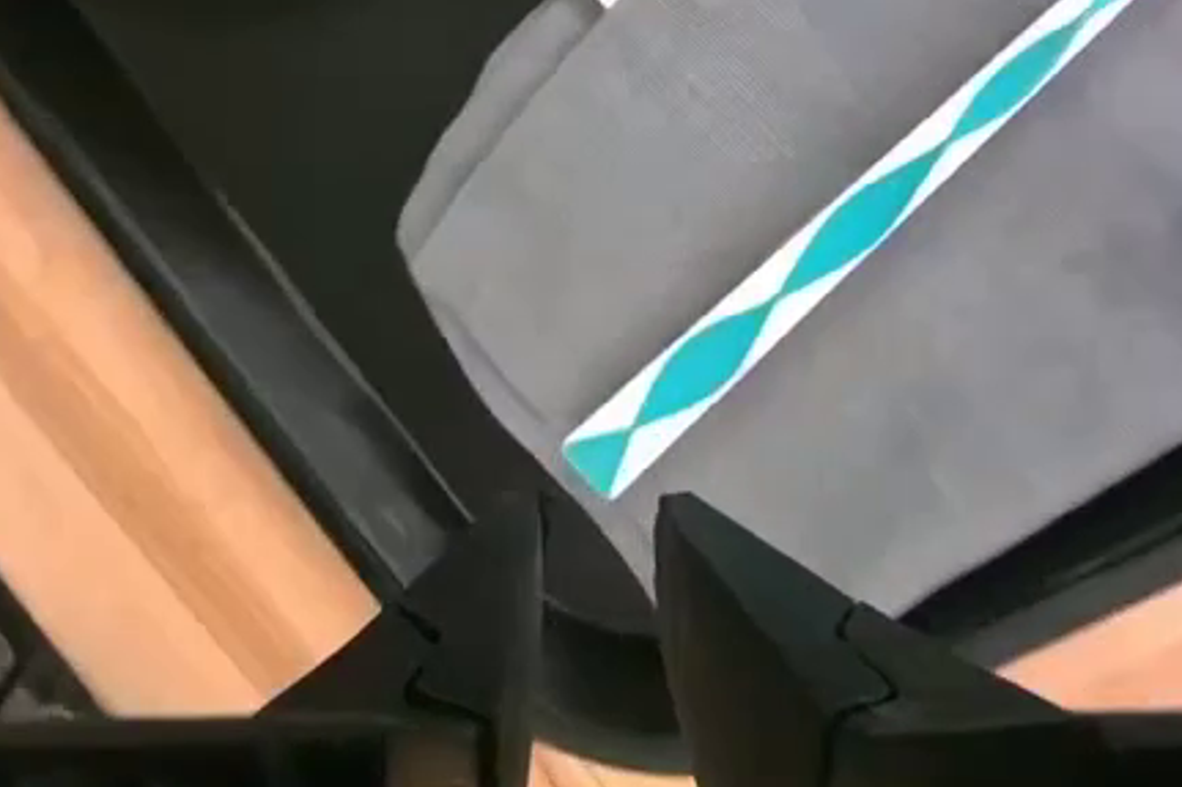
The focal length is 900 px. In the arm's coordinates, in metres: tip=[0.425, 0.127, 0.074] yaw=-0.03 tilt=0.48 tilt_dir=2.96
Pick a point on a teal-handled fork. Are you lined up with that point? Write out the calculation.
Teal-handled fork: pixel (865, 212)
Spot straight below the gripper: (752, 402)
Error right in the image ~ 0.016 m
Error up in the image ~ 0.035 m
Image right, in the arm's axes = (cos(yaw), sin(yaw)) = (cos(-0.03), sin(-0.03)) = (1.000, -0.030)
Image up, in the arm's axes = (-sin(yaw), cos(yaw)) = (0.030, 1.000)
Move = error right * image right + error up * image up = 0.016 * (1.000, -0.030) + 0.035 * (0.030, 1.000) = (0.017, 0.035) m
New position = tip + move = (0.425, 0.127) + (0.017, 0.035) = (0.442, 0.162) m
Distance to move = sqrt(0.017**2 + 0.035**2) = 0.039 m
Lined up (within 0.02 m)? 0.039 >= 0.02, so no
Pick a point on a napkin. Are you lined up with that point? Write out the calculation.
Napkin: pixel (1142, 313)
Spot straight below the gripper: (752, 402)
Error right in the image ~ 0.058 m
Error up in the image ~ 0.021 m
Image right, in the arm's axes = (cos(yaw), sin(yaw)) = (cos(-0.03), sin(-0.03)) = (1.000, -0.030)
Image up, in the arm's axes = (-sin(yaw), cos(yaw)) = (0.030, 1.000)
Move = error right * image right + error up * image up = 0.058 * (1.000, -0.030) + 0.021 * (0.030, 1.000) = (0.059, 0.019) m
New position = tip + move = (0.425, 0.127) + (0.059, 0.019) = (0.484, 0.146) m
Distance to move = sqrt(0.059**2 + 0.019**2) = 0.062 m
Lined up (within 0.02 m)? 0.062 >= 0.02, so no
